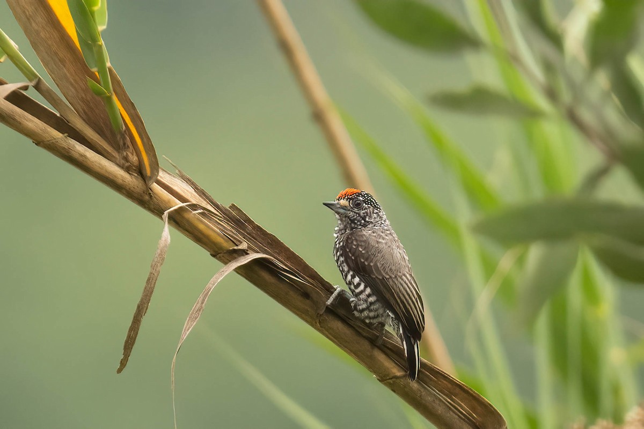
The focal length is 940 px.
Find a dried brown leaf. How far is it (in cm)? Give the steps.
Location: (147, 290)
Endpoints: (119, 372), (176, 205)
Apparent size = √((176 − 119)² + (372 − 205)²) = 176 px
True size ≈ 8.1 cm
Distance = focal length × true size ÷ apparent size = 940 × 8.1 ÷ 176 = 43.3 cm
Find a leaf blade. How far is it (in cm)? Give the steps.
Location: (483, 102)
Endpoints: (429, 96), (543, 112)
Apparent size = √((543 − 429)² + (112 − 96)²) = 115 px
True size ≈ 6.5 cm
Distance = focal length × true size ÷ apparent size = 940 × 6.5 ÷ 115 = 53.1 cm
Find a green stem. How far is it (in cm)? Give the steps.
Location: (106, 83)
Endpoints: (90, 10), (118, 131)
Apparent size = √((118 − 90)² + (131 − 10)²) = 124 px
True size ≈ 5.8 cm
Distance = focal length × true size ÷ apparent size = 940 × 5.8 ÷ 124 = 44.0 cm
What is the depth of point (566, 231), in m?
0.48
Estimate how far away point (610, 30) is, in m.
0.49
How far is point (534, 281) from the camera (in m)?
0.53
